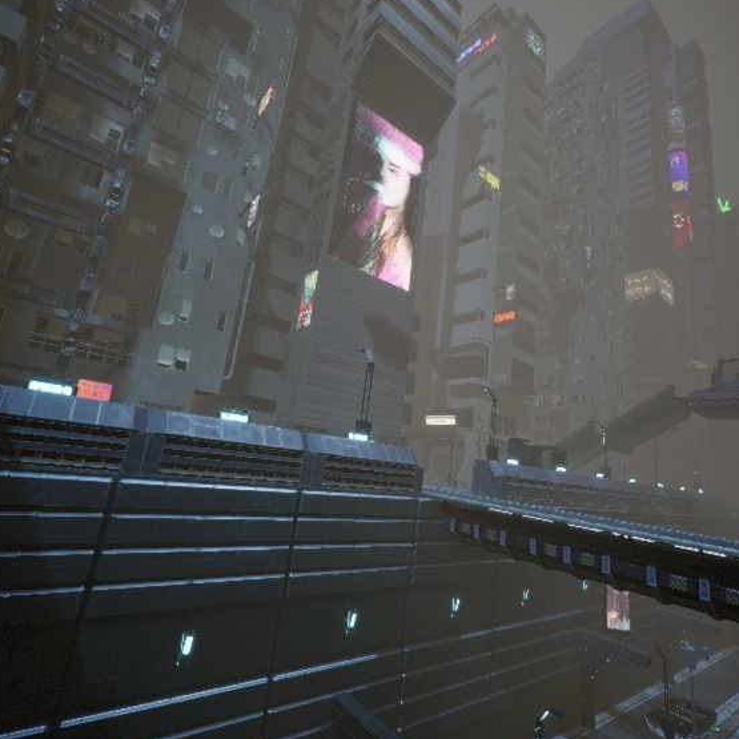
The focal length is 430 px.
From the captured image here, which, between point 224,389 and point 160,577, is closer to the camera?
point 160,577

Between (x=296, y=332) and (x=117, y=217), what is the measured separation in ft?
42.8

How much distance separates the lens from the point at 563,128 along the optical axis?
2965 inches

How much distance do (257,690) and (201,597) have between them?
12.6 ft

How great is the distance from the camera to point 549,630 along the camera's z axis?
2442 centimetres

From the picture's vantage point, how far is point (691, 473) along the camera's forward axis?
79.1m

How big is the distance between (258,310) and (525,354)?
38.1m

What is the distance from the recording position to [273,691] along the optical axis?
1469 centimetres

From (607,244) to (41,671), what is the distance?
8201 cm

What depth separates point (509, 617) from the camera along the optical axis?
22.8m

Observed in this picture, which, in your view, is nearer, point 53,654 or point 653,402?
point 53,654

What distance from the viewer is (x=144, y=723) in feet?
40.7

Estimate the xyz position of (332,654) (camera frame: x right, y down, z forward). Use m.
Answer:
(-1.37, 10.58, 16.34)

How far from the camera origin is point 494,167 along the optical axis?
6037 centimetres

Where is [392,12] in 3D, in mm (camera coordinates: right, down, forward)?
(1849, -28845, 33243)

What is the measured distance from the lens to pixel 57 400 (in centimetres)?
1249

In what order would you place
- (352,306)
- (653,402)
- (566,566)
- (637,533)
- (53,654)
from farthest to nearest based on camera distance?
(653,402), (352,306), (566,566), (637,533), (53,654)

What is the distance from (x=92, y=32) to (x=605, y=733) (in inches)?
1965

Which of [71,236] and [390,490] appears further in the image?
[71,236]

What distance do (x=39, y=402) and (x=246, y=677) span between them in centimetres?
1088

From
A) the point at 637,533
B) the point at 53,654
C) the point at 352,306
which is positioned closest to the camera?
the point at 53,654

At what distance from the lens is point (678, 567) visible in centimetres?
1288

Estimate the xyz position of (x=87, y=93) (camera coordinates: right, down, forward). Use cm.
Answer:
(-1601, -1568, 2376)
